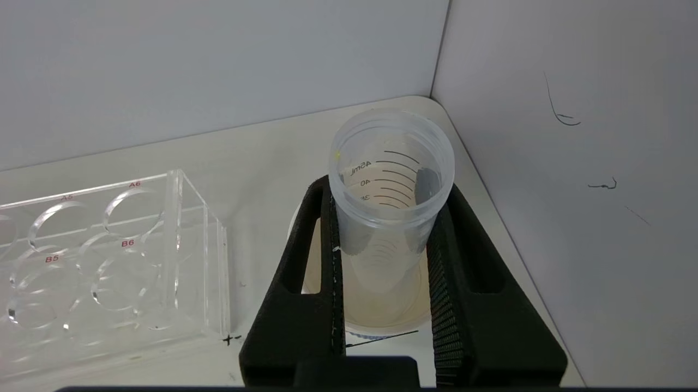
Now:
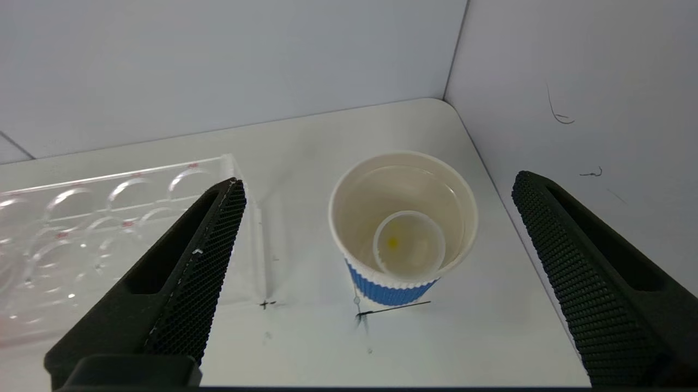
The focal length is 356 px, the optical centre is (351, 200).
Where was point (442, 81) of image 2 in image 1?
[428, 77]
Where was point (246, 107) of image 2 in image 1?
[209, 111]
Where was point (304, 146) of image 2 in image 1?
[275, 153]
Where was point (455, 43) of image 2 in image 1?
[441, 34]
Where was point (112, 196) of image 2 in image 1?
[39, 222]
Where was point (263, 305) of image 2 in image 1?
[226, 340]
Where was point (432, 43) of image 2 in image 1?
[415, 34]
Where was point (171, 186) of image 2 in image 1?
[109, 209]
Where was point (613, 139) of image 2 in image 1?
[632, 145]
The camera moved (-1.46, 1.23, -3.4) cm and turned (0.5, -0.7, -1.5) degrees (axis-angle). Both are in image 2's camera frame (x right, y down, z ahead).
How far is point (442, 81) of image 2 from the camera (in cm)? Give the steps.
Same point in image 1: (428, 77)
Lens distortion: small
Corrected for the turn = (428, 77) rotated by (-0.5, 0.7, 1.5) degrees = (435, 82)
Parallax in x = 435 − 442 = -7 px, too small to triangulate
Depth ≈ 34.6 cm
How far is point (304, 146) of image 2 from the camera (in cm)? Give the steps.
Same point in image 1: (275, 153)
Lens distortion: small
Corrected for the turn = (275, 153) rotated by (-0.5, 0.7, 1.5) degrees = (281, 154)
Parallax in x = 281 − 304 = -23 px
Pixels from centre = 281 − 351 = -70 px
Depth = (focal length × move right − pixels from centre × move ahead) / parallax = (356 × (-1.46) − (-70) × (-3.4)) / (-23) = (-519.76 − 238) / (-23) = -757.76 / (-23) = 32.9 cm
